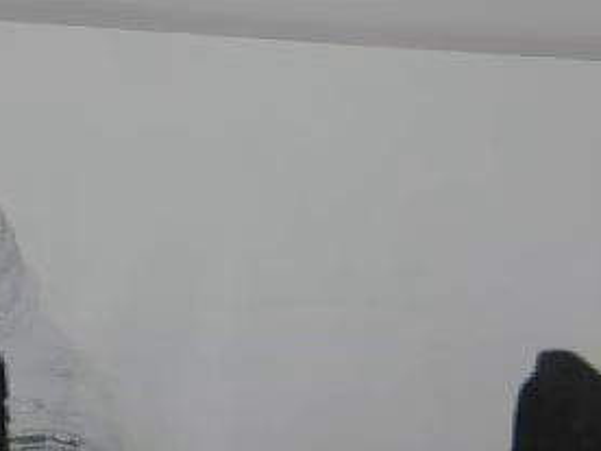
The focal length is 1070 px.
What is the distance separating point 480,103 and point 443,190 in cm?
7.0

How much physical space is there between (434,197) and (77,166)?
15.9 centimetres

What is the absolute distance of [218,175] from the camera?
47.2 centimetres

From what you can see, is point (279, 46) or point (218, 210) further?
point (279, 46)

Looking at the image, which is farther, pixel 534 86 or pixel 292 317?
pixel 534 86

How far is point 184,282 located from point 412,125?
145mm

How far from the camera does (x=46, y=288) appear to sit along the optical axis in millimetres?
420

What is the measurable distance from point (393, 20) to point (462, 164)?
0.123 m

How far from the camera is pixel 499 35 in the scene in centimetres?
56.9

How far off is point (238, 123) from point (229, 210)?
0.063m

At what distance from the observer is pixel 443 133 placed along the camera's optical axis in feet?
1.631

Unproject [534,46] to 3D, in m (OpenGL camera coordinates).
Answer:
(0.125, 0.096, -0.573)

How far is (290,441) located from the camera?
36.7cm

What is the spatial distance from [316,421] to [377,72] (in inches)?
8.61

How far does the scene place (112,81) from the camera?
1.725ft

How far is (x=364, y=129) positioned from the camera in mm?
499

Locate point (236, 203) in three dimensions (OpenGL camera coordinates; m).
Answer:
(-0.028, 0.009, -0.458)

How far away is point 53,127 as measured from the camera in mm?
498

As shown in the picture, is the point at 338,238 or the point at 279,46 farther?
the point at 279,46

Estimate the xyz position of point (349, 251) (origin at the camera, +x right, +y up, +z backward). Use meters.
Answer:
(0.020, -0.011, -0.438)

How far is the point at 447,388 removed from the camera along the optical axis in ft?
1.266
